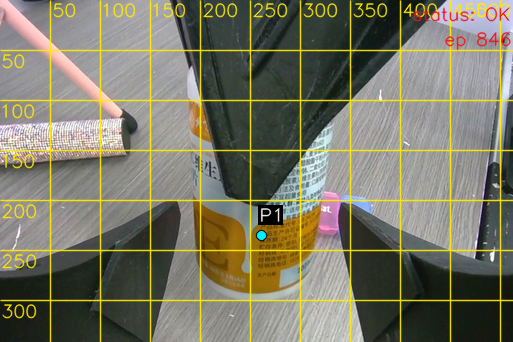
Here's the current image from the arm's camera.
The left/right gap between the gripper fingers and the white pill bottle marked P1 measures 0.2 cm right.
